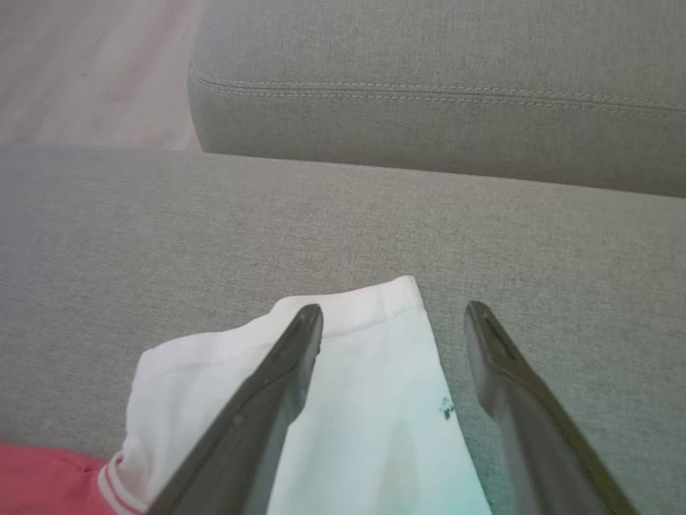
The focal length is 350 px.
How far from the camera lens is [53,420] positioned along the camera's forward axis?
0.169m

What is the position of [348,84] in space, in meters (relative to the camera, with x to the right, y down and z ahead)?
(0.005, -0.140, 0.297)

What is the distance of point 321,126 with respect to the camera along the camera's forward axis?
12.57 inches

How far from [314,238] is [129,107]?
0.934 metres

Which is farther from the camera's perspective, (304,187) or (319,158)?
(319,158)

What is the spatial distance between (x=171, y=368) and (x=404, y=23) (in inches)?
11.55

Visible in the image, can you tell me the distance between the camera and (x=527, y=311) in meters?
0.150

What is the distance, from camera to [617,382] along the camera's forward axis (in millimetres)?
128

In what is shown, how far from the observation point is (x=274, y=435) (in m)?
0.070

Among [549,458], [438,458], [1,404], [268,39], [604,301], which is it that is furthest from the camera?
[268,39]

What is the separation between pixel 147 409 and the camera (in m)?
0.139

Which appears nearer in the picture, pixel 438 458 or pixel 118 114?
pixel 438 458

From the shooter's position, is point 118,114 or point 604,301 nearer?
point 604,301

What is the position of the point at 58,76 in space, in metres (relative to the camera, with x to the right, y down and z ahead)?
(-0.760, -0.482, 1.043)

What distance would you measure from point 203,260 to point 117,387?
72 mm

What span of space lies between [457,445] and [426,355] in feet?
0.121

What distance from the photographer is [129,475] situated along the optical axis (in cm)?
12.7

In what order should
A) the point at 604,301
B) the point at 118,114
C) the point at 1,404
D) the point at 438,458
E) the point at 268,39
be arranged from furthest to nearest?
the point at 118,114 → the point at 268,39 → the point at 1,404 → the point at 604,301 → the point at 438,458

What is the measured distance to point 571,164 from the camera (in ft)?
0.871

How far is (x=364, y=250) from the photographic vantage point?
18.5 cm

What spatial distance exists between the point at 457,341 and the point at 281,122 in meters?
0.260

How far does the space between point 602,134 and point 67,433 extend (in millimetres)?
373

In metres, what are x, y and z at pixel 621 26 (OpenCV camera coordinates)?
(0.203, -0.171, 0.240)
